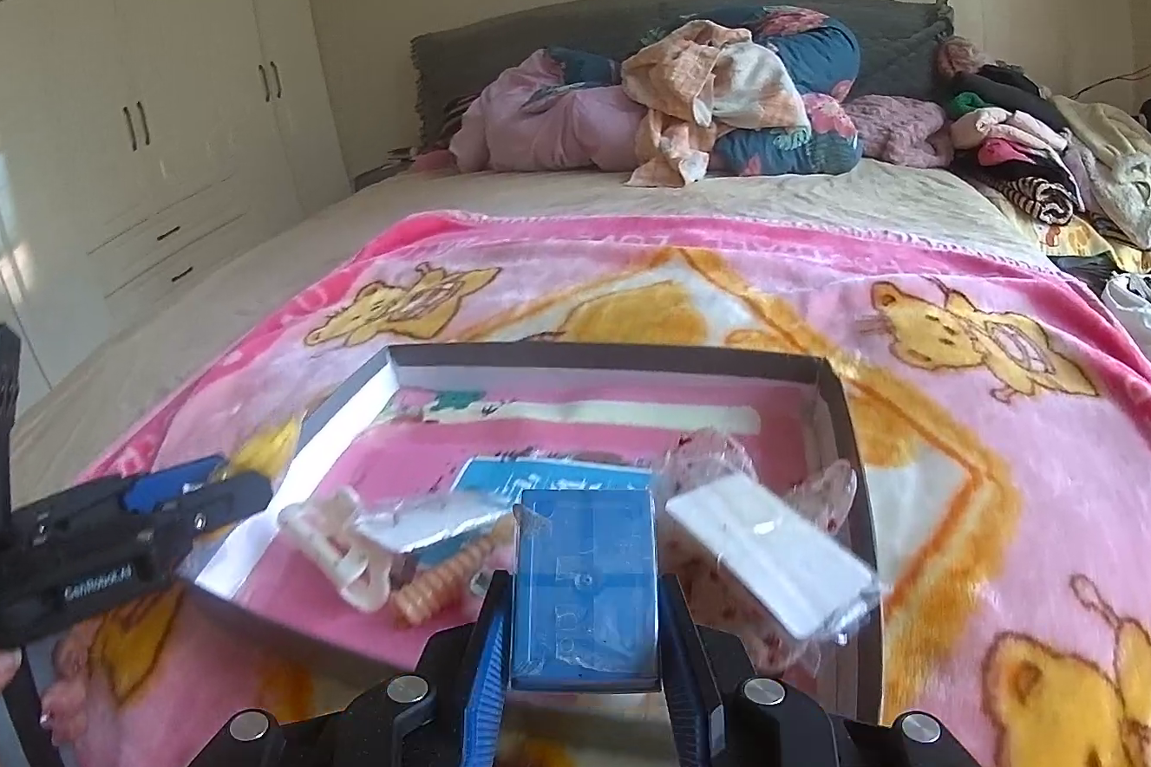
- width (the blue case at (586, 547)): 3 cm
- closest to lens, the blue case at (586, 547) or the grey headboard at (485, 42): the blue case
